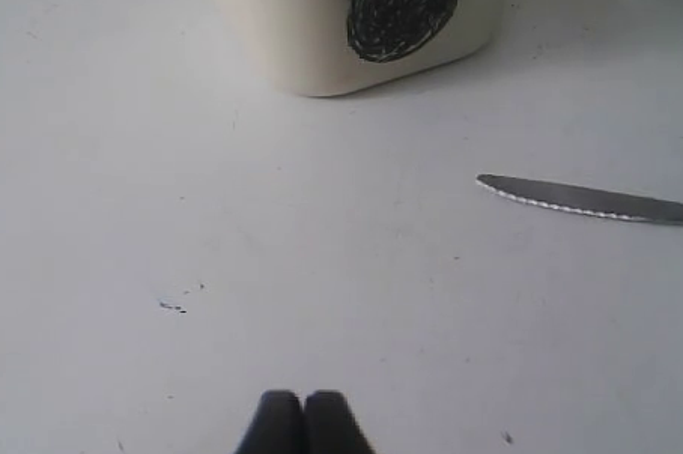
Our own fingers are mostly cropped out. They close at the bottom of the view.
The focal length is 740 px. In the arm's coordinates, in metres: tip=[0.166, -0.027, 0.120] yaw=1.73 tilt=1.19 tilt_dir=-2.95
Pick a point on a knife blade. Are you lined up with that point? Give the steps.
Knife blade: pixel (626, 205)
Going straight down, the gripper lands: below the picture
Offset right in the picture ≈ 0.137 m
Offset up in the picture ≈ 0.191 m
Picture right, in the arm's axes = (cos(yaw), sin(yaw)) = (cos(1.73), sin(1.73)) = (-0.159, 0.987)
Picture up, in the arm's axes = (-sin(yaw), cos(yaw)) = (-0.987, -0.159)
Move = offset right × picture right + offset up × picture up = 0.137 × (-0.159, 0.987) + 0.191 × (-0.987, -0.159) = (-0.210, 0.105) m
Target = tip + move = (0.166, -0.027) + (-0.210, 0.105) = (-0.044, 0.078) m
Length of the move = √((-0.210)² + 0.105²) = 0.235 m
Lined up (within 0.02 m)? 0.235 ≥ 0.02, so no
